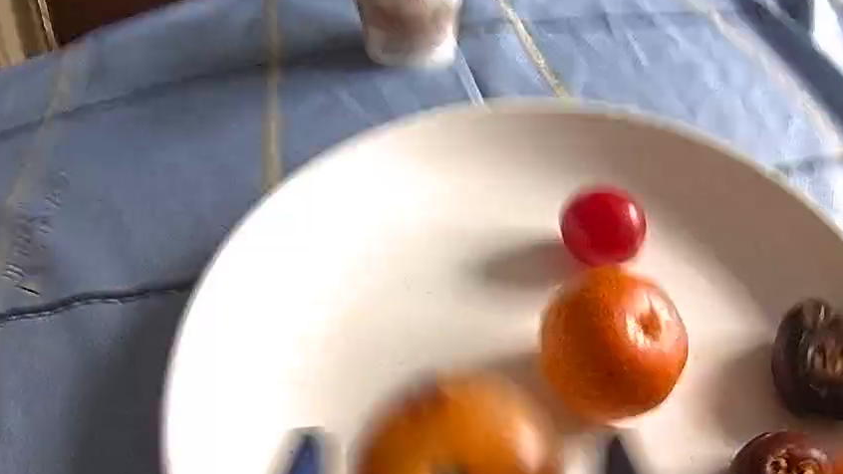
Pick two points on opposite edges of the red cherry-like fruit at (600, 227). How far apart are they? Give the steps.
Real size: about 3.2 cm
Edge pixels: (560, 227), (646, 227)
Size in the image = 646 - 560 = 86 px
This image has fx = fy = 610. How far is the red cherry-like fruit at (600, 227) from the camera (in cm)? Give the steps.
Distance from the camera = focal length * real size / size in the image = 610 * 3.2 / 86 = 22.7 cm
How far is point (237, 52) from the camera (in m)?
0.349
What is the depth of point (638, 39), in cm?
36.2
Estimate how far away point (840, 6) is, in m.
0.393
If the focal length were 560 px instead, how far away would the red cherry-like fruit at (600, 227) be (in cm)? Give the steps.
Distance from the camera = focal length * real size / size in the image = 560 * 3.2 / 86 = 20.8 cm
